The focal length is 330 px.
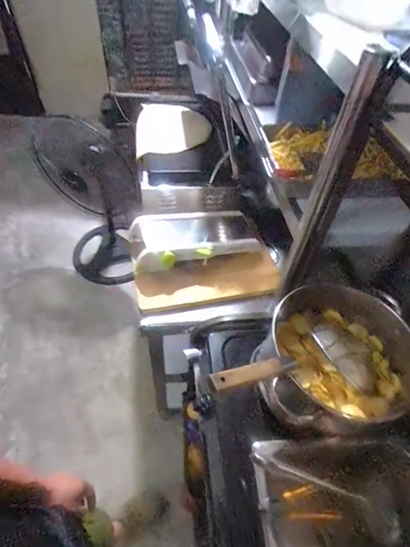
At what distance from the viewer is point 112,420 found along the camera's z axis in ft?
4.657

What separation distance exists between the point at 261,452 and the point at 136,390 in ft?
3.573

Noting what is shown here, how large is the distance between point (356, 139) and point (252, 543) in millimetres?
790

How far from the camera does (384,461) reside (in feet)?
1.782

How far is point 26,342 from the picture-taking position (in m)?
1.783

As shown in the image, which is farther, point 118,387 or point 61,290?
point 61,290

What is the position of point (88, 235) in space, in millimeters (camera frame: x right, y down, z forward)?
(-760, -250, 2176)

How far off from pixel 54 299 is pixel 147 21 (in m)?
1.487

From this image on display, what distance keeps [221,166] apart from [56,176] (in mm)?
1409

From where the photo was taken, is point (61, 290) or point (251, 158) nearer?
point (251, 158)

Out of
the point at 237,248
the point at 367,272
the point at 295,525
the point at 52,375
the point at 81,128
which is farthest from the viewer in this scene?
the point at 52,375

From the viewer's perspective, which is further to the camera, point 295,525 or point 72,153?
point 72,153

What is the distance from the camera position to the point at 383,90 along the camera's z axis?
444 millimetres

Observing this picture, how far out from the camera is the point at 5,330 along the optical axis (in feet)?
5.941

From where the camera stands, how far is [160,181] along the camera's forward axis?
1.022 meters

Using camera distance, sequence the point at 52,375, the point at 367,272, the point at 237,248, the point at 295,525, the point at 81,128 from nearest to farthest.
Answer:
the point at 295,525, the point at 367,272, the point at 237,248, the point at 81,128, the point at 52,375

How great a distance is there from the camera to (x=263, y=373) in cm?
45.7

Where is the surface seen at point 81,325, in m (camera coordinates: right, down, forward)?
(-0.677, 0.283, 1.833)

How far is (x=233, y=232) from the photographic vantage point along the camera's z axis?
1025 millimetres

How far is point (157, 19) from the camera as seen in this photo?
1.534 meters

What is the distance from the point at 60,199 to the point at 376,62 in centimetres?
205.4

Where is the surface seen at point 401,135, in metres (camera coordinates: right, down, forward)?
(0.276, -0.194, 0.468)

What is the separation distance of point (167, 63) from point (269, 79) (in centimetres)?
80.3
